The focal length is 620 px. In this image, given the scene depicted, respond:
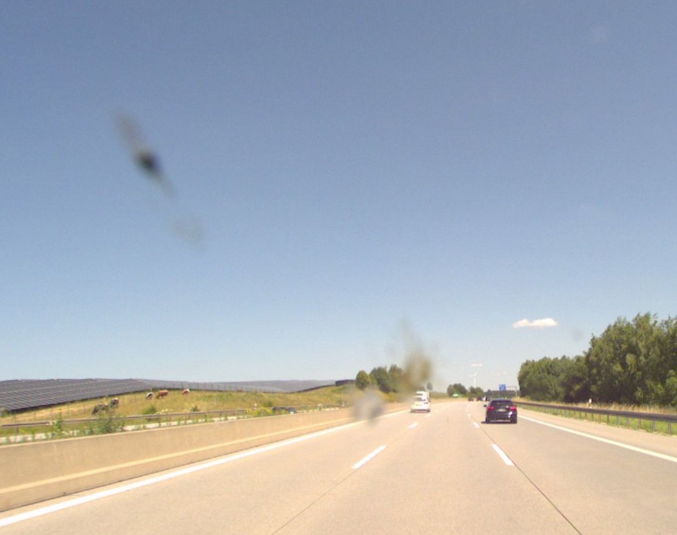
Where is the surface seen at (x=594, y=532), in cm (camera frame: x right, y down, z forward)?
(278, 280, 605)

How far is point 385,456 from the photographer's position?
51.2ft

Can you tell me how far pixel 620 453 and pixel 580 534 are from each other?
9790mm

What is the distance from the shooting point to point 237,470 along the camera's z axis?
530 inches

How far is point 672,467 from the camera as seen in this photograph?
1141 centimetres

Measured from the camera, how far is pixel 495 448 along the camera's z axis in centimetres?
1699

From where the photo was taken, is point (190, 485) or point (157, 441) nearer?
point (190, 485)

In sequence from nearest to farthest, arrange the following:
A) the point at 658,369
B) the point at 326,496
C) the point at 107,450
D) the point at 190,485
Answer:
the point at 326,496 → the point at 190,485 → the point at 107,450 → the point at 658,369

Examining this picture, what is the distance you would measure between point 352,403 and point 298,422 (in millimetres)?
17392

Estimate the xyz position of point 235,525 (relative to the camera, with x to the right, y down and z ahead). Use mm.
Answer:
(-1216, 3059, 7419)

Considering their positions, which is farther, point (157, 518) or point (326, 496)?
point (326, 496)

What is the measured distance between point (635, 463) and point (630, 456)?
1.61 metres

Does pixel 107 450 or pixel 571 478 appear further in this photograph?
pixel 107 450

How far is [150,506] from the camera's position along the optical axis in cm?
902

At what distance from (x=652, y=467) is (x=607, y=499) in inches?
167

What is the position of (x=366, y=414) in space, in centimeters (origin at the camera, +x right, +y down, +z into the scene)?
(224, 1059, 4514)

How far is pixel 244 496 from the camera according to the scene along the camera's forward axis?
9.63m

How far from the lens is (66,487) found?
10.7 m

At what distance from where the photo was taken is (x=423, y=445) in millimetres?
18631

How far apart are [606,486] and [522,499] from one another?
2.00m

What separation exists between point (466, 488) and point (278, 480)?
3.67m

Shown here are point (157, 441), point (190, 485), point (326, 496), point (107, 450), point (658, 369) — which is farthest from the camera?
point (658, 369)

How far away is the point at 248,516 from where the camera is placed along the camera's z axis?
26.3 ft
